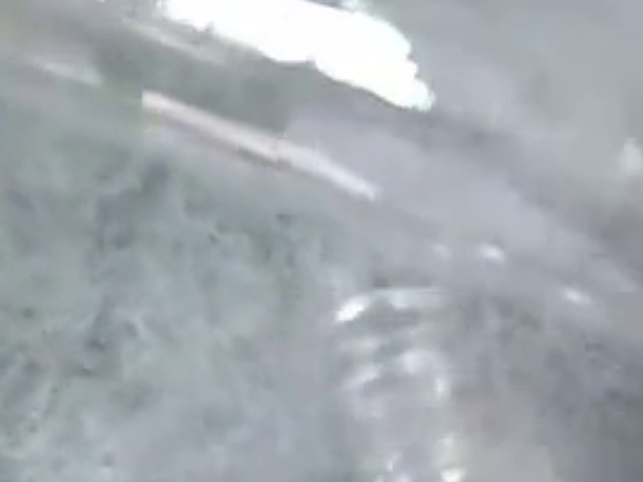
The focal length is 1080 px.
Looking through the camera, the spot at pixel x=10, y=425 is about 12 cm away.
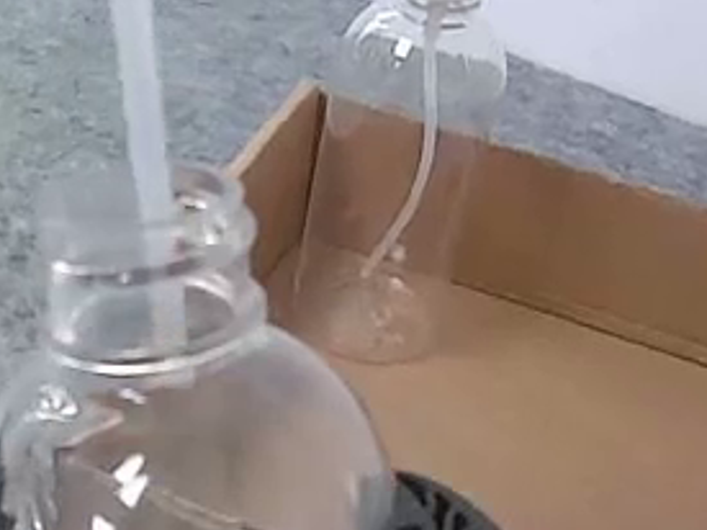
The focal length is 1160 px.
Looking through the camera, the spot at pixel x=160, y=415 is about 11 cm away.
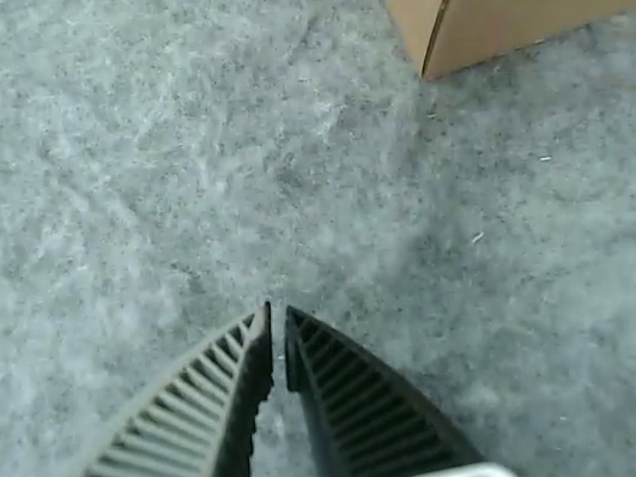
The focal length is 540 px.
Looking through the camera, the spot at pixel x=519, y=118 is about 19 cm away.
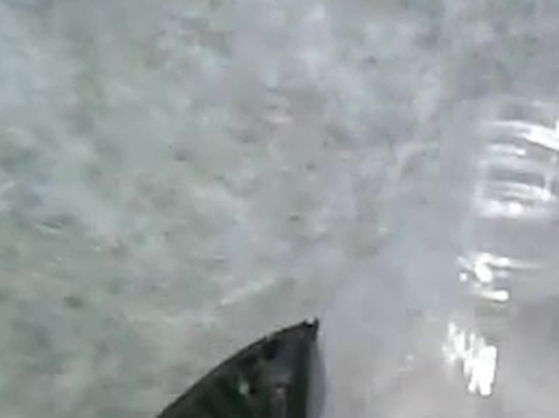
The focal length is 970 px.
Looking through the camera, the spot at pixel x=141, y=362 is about 17 cm away.
